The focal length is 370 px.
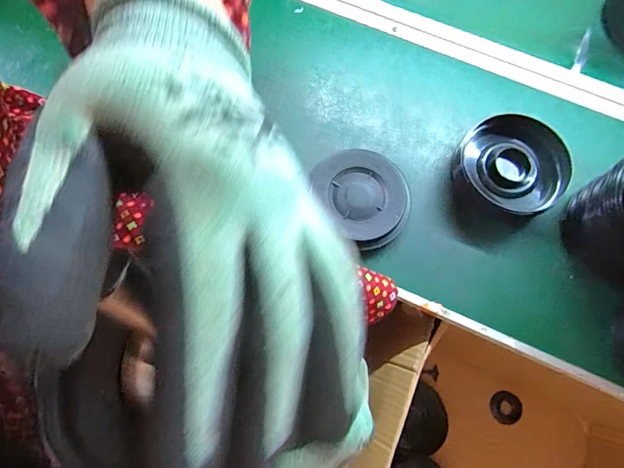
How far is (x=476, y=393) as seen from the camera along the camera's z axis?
2.521ft

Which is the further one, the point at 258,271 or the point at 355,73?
the point at 355,73

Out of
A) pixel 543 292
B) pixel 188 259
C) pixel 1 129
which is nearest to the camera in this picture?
pixel 188 259

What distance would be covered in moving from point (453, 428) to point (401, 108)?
646mm

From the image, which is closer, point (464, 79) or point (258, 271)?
point (258, 271)

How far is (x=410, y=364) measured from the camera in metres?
0.437

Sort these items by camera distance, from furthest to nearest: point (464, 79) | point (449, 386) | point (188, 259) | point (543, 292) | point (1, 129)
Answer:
point (449, 386), point (464, 79), point (543, 292), point (1, 129), point (188, 259)

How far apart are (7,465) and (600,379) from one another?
0.587m

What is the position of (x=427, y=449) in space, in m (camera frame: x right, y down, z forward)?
(0.214, 0.401, 0.697)

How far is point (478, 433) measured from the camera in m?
0.760

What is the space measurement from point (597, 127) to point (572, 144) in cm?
5.8

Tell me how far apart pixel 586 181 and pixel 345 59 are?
1.110 ft

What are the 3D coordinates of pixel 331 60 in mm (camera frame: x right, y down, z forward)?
(26, -237, 509)

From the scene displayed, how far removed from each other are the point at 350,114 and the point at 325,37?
0.124 m

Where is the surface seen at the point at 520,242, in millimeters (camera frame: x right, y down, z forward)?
(246, 10, 443)

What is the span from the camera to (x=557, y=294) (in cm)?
43.4

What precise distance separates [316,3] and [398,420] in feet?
1.846

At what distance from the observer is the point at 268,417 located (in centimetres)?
10.8

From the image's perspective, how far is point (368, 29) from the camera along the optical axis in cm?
52.5

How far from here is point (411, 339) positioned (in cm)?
46.2

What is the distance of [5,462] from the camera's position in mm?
339

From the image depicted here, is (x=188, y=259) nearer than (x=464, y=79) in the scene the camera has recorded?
Yes

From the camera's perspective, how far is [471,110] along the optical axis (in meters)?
0.485
